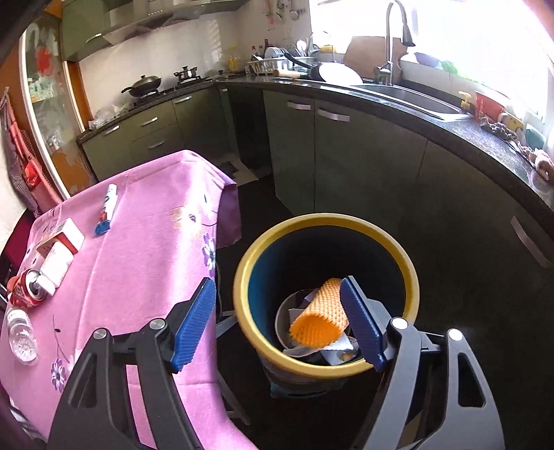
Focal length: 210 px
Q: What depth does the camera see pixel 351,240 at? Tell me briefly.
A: About 12.5 in.
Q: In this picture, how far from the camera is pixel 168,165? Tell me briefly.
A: Depth: 15.0 in.
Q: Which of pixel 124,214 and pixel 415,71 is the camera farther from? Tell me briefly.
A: That's pixel 415,71.
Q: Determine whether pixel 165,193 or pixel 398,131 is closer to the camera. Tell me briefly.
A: Pixel 165,193, by the look of it.
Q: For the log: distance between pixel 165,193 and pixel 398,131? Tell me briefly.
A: My estimate is 19.6 in.
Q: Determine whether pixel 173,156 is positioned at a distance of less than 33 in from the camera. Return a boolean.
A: true
